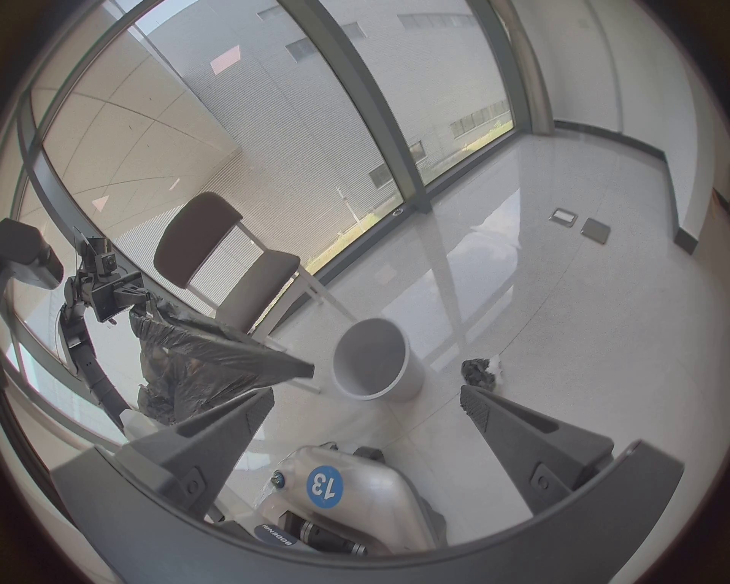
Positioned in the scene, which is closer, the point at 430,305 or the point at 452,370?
the point at 452,370

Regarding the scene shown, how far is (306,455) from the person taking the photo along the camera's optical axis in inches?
15.45

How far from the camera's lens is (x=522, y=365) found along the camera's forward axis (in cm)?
46.3

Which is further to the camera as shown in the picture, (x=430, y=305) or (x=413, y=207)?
(x=413, y=207)

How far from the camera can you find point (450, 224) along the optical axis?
961mm

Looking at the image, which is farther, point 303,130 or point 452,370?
point 303,130

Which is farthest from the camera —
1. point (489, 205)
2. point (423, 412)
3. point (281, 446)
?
point (489, 205)

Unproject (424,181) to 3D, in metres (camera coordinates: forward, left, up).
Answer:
(1.165, -0.399, 0.734)

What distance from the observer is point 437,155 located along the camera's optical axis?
1105 millimetres

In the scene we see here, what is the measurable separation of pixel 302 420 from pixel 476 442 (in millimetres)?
653

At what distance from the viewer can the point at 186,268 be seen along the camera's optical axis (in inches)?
24.43

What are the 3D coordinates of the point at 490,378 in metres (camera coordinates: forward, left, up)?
(0.396, -0.301, -0.206)

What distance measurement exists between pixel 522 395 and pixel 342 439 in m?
0.600

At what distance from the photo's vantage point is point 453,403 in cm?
51.2

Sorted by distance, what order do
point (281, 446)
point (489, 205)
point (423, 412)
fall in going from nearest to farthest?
1. point (423, 412)
2. point (281, 446)
3. point (489, 205)

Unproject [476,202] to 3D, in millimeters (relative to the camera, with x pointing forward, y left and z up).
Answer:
(962, -634, 505)

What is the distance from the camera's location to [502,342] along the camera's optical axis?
21.06 inches

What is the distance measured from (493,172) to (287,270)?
4.639 ft

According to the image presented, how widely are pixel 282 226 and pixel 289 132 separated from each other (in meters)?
0.475

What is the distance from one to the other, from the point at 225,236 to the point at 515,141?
2207 millimetres

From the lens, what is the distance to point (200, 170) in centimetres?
64.6

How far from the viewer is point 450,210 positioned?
1.034 m

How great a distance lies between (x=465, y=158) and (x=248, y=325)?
1680 mm
